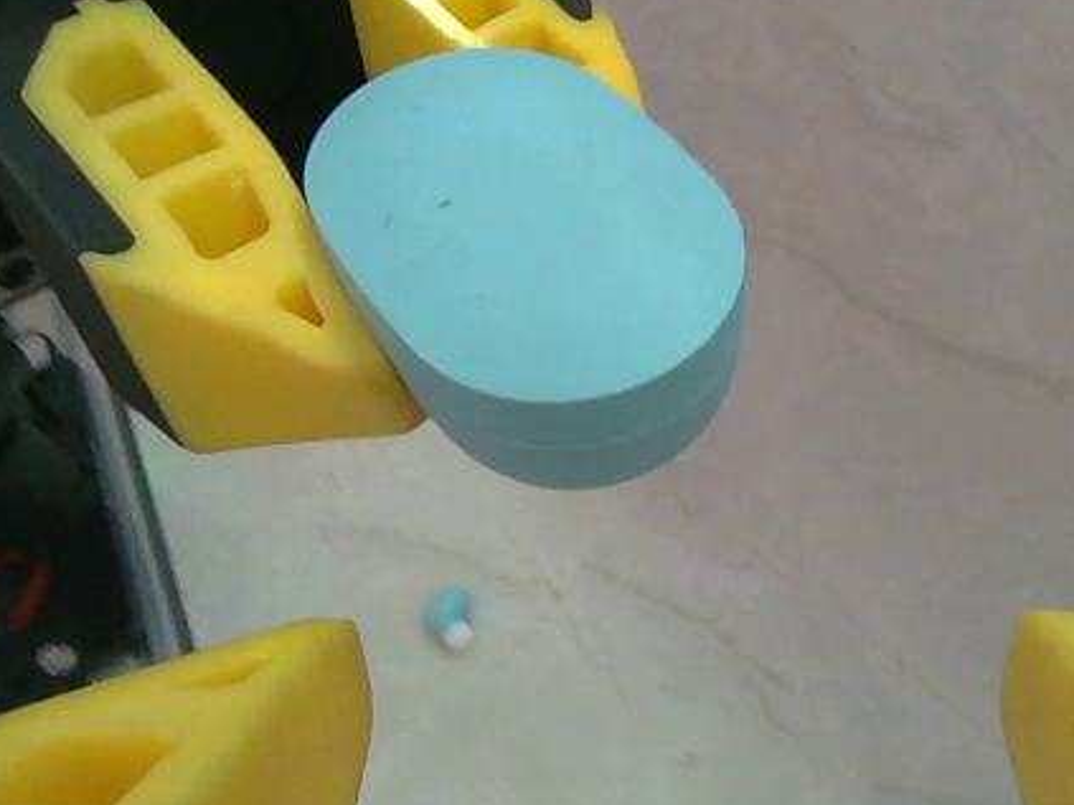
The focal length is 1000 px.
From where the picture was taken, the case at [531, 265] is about 10.4cm away.
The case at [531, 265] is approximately 4.0cm in width.
